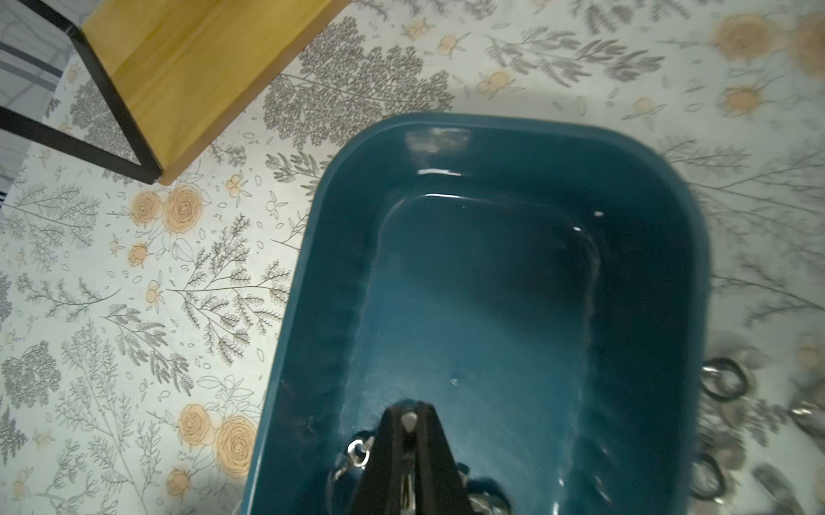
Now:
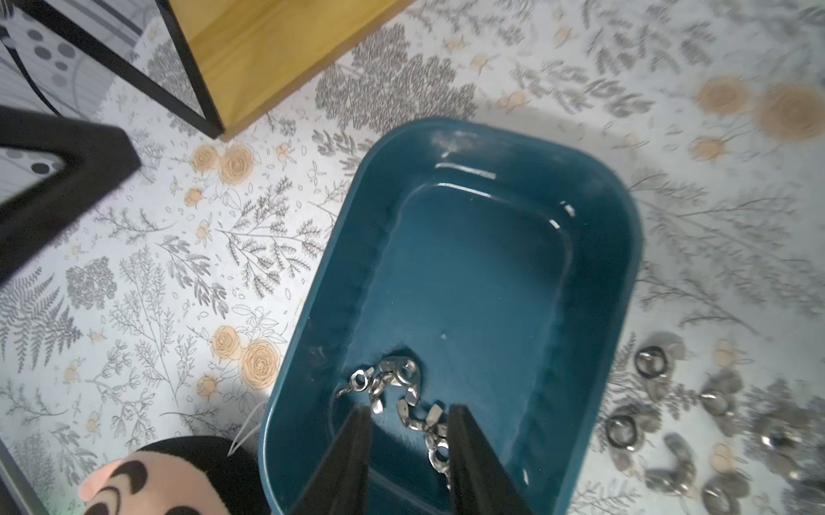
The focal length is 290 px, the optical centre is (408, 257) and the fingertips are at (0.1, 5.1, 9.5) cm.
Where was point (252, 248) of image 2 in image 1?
[213, 305]
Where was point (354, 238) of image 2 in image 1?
[326, 276]
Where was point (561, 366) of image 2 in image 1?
[610, 402]
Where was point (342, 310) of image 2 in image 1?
[328, 367]
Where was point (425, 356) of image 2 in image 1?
[435, 409]
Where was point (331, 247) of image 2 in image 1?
[297, 290]
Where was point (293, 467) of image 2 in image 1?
out of view
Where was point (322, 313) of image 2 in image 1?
[302, 374]
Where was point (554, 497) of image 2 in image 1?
out of view
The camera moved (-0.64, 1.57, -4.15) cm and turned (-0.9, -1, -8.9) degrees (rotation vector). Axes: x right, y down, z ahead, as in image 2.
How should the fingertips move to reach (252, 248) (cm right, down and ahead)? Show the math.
Match in image 1: (213, 305)
Lens distortion: small
With the camera's turn undone = (213, 305) rotated by (0.9, 1, 8.9) degrees = (216, 270)
Disparity in x = 216 - 252 = -36 px
Pixels from centre = 216 - 408 = -192 px
Depth = (focal length · move right - pixels from centre · move ahead) / disparity = (290 · (-0.64) - (-192) · (-4.15)) / (-36) = (-185.6 - 796.8) / (-36) = -982.4 / (-36) = 27.3 cm
Right of the camera = (x - centre x) · depth / focal length = (252 - 408) · 27.3 / 290 = -14.7 cm
Down from the camera = (y - centre y) · depth / focal length = (248 - 257) · 27.3 / 290 = -0.8 cm
Offset = (right, down, depth) - fingertips = (-14.7, -0.8, 27.3) - (0.1, 5.1, 9.5) = (-14.8, -5.9, 17.8) cm
If I closed now, would that point be between the fingertips? no
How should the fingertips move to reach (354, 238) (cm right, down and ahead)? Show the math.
Match in image 1: (326, 276)
Lens distortion: small, but non-square pixels can throw off triangulation
Estimated depth ≈ 19.7 cm
Right of the camera = (x - centre x) · depth / focal length = (354 - 408) · 19.7 / 290 = -3.7 cm
Down from the camera = (y - centre y) · depth / focal length = (238 - 257) · 19.7 / 290 = -1.3 cm
Offset = (right, down, depth) - fingertips = (-3.7, -1.3, 19.7) - (0.1, 5.1, 9.5) = (-3.8, -6.4, 10.2) cm
If I closed now, would that point be between the fingertips? no
